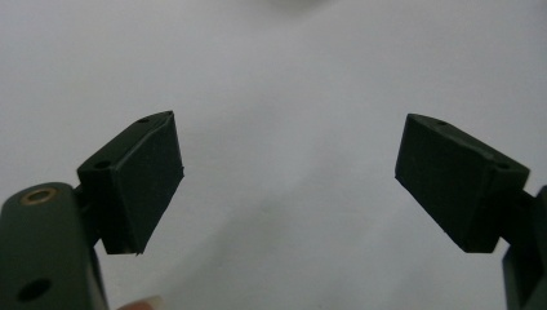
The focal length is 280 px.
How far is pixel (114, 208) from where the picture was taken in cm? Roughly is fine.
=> 7 centimetres.
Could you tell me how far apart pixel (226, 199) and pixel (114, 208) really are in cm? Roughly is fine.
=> 8 centimetres.
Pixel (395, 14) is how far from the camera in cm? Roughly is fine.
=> 23 centimetres.
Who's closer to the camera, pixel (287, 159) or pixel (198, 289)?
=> Pixel (198, 289).
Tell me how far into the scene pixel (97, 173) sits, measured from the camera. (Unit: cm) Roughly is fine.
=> 7 centimetres.
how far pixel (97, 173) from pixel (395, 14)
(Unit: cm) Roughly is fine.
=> 25 centimetres.
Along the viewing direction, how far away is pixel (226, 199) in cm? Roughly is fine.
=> 15 centimetres.
